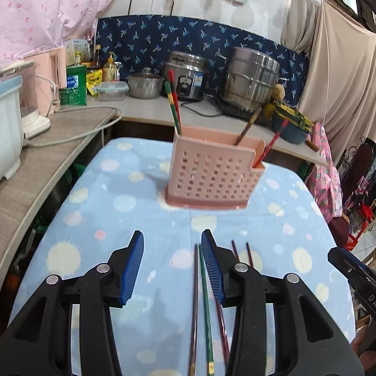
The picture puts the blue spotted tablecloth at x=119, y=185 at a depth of 36.2 cm.
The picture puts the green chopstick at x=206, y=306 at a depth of 21.5 cm.
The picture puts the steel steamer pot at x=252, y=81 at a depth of 67.0 cm.
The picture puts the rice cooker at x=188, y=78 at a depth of 75.1 cm.
